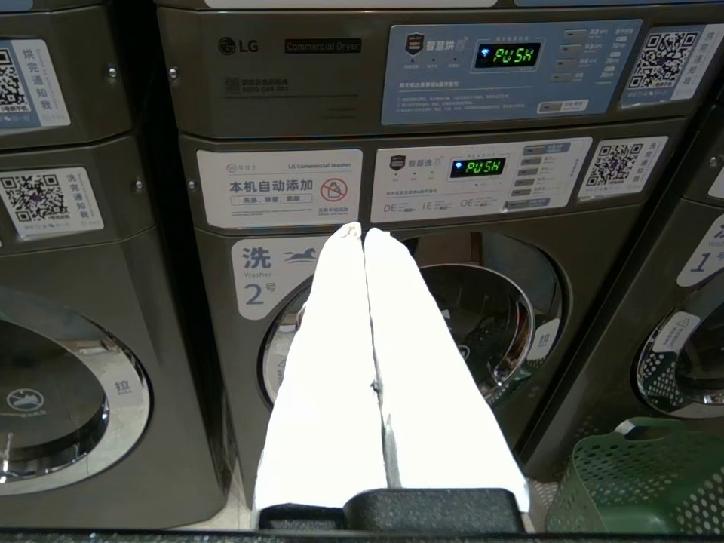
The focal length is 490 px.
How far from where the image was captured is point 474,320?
0.835 metres

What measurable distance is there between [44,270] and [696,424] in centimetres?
130.4

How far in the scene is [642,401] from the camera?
105.5 cm

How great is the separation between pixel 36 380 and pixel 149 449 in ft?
0.854

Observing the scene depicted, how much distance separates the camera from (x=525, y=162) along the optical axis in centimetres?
63.0

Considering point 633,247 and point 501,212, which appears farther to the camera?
point 633,247

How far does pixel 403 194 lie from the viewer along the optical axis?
618 mm

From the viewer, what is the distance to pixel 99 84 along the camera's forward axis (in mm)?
481

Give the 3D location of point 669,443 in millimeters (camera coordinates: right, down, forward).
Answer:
(654, 369, 1113)

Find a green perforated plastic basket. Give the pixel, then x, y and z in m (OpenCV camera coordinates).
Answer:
(656,483), at (0.682, 0.494, 1.205)

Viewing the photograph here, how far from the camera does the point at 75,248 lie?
1.903ft

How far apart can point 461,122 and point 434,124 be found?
33mm

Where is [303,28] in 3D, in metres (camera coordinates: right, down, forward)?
(-0.056, -0.230, 0.467)

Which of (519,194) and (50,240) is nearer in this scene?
(50,240)

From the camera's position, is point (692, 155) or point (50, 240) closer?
point (50, 240)

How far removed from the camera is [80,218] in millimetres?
555

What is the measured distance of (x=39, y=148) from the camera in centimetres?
49.4

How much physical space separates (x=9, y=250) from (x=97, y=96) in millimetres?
227
